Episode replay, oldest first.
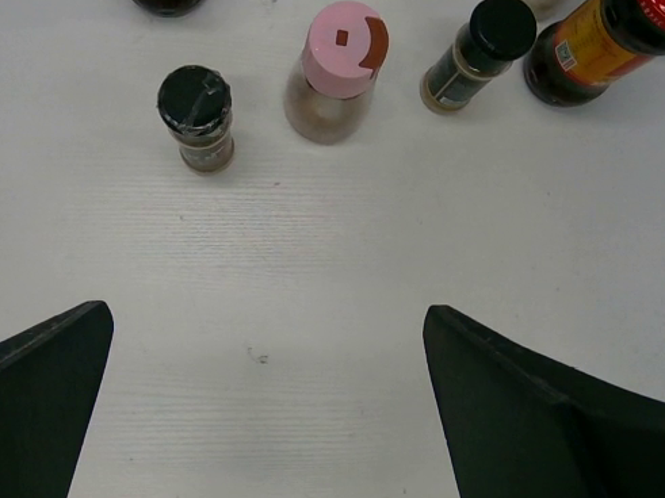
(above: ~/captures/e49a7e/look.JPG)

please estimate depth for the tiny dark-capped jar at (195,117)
0.284m
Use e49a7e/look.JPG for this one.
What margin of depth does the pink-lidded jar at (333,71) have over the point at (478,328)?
0.174m
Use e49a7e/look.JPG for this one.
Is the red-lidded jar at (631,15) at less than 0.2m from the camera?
nope
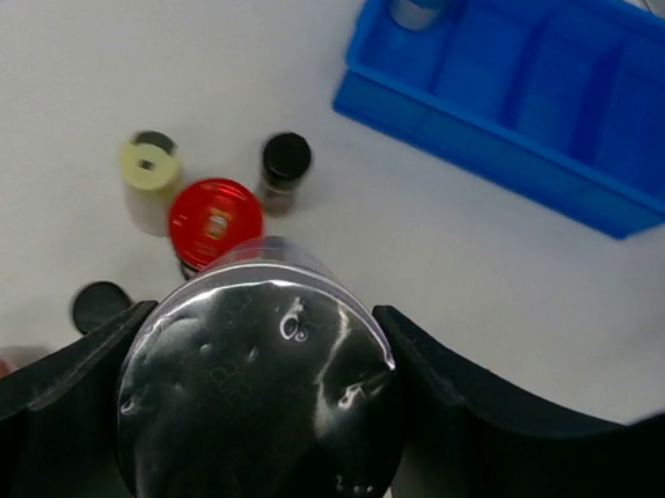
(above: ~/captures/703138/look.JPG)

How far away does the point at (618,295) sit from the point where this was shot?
0.558m
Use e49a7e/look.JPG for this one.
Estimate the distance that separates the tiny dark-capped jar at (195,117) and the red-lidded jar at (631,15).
0.254m
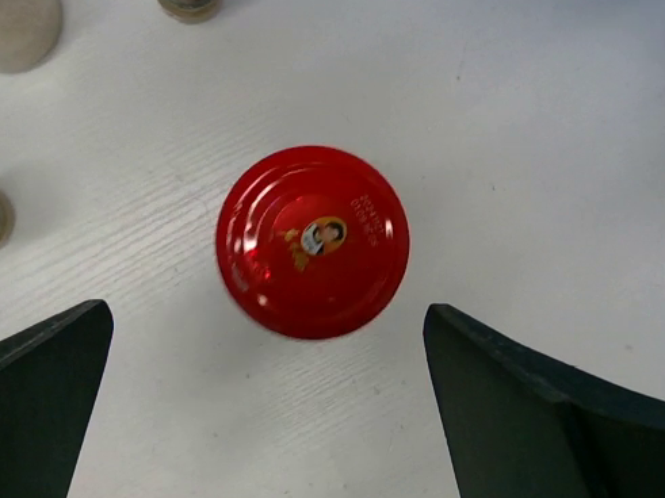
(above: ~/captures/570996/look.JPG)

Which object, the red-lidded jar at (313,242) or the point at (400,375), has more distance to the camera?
the point at (400,375)
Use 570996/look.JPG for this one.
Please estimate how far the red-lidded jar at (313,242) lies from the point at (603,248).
0.236m
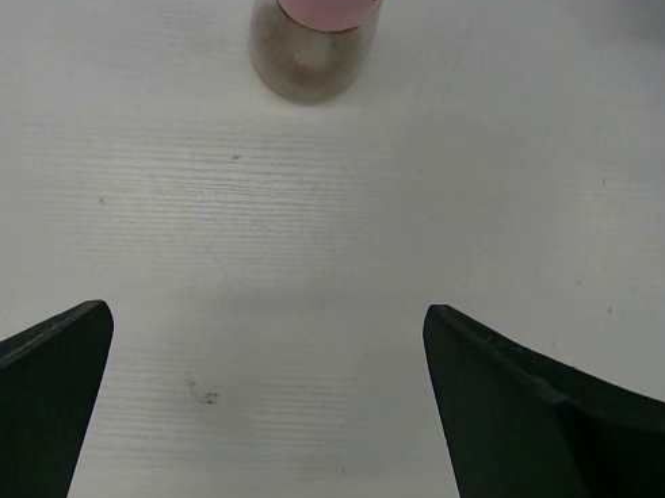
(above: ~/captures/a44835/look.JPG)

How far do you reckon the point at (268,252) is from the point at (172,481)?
0.131m
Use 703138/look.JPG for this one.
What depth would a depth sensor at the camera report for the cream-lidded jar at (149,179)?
0.376m
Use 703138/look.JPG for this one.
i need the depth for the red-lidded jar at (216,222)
0.350m
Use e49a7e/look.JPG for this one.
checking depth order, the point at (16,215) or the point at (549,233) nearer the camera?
the point at (16,215)
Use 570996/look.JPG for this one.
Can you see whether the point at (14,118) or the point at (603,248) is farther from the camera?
the point at (603,248)
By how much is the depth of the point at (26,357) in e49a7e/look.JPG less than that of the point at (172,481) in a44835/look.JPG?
0.174m
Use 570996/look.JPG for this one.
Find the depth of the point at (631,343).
0.338m
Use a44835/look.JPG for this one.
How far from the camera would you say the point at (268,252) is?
0.283m
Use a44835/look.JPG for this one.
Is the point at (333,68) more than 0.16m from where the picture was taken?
yep
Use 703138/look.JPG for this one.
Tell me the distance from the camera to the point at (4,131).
0.460m
